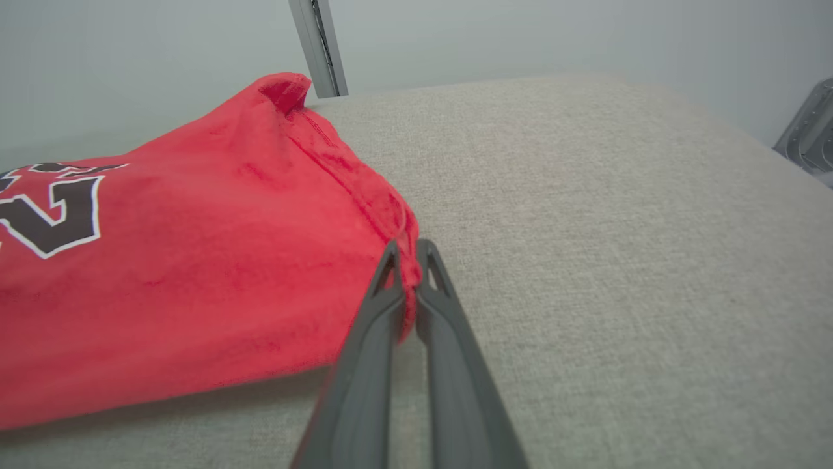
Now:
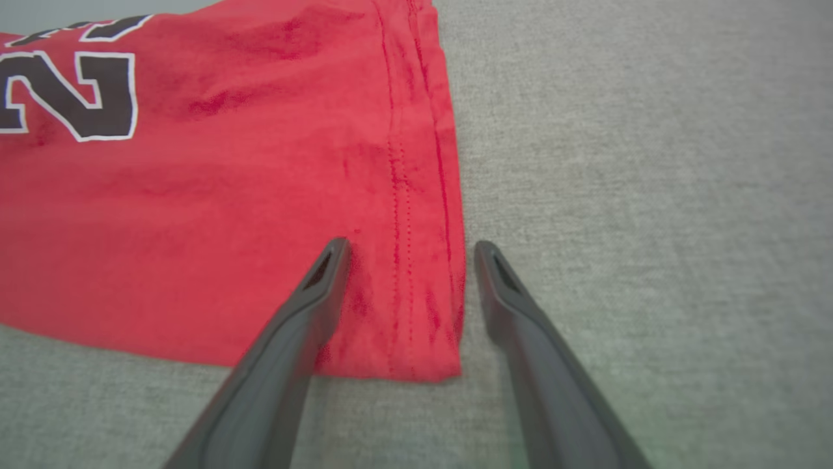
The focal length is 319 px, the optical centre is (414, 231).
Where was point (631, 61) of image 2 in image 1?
[467, 222]
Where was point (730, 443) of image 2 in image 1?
out of view
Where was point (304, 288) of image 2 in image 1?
on the gripper
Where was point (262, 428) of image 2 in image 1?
on the gripper
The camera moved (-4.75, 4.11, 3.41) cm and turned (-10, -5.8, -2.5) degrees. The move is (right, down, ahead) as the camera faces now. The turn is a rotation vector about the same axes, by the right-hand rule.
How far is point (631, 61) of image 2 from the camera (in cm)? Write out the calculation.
Match in image 1: (467, 222)
Lens distortion: small
With the camera's turn undone = (467, 222) rotated by (10, 5.8, 2.5) degrees = (504, 168)
Shift in x = 504 - 631 = -127 px
Pixels from centre = 504 - 414 = 90 px
Depth = (focal length × move right - pixels from centre × move ahead) / shift = (319 × (-4.75) - 90 × 3.41) / (-127) = (-1515.25 - 306.9) / (-127) = -1822.15 / (-127) = 14.3 cm
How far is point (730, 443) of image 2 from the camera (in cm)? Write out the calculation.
Match in image 1: out of view, so can't triangulate
Depth by eye ≈ 6.8 cm
